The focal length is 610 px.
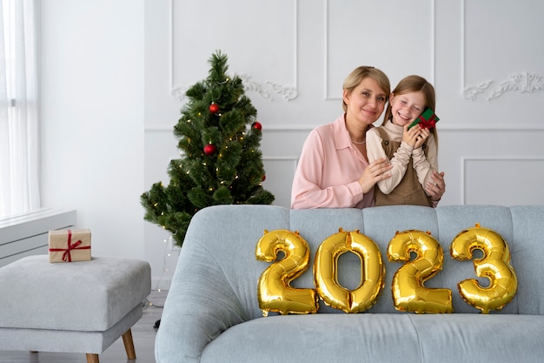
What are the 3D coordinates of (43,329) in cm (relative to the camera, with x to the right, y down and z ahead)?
(-93, 60, 247)

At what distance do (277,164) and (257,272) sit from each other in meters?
2.18

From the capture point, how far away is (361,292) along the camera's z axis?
2189 mm

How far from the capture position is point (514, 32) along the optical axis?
4363mm

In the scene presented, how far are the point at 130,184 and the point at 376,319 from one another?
10.6ft

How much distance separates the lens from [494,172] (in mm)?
4379

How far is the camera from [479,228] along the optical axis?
2.29m

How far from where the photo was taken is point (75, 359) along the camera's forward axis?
9.57 feet

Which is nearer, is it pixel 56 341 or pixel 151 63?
pixel 56 341

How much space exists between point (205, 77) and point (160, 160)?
0.69 meters

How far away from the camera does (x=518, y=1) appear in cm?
437

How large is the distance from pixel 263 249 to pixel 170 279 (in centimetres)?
234

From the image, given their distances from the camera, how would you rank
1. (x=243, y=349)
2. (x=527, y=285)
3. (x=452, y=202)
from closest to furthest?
(x=243, y=349)
(x=527, y=285)
(x=452, y=202)

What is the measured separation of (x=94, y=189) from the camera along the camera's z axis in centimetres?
489

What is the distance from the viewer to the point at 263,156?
174 inches

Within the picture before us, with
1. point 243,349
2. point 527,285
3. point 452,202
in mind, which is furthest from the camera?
point 452,202

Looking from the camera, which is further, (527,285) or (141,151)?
(141,151)

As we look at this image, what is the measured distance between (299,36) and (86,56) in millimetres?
1741

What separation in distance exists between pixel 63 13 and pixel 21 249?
2.03 m

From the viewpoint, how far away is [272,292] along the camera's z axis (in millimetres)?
2178

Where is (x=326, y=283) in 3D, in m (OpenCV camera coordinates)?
(0.20, 0.37, 2.20)

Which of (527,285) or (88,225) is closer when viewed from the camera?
(527,285)

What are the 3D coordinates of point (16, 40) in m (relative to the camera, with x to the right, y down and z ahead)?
(-1.86, -1.02, 4.43)
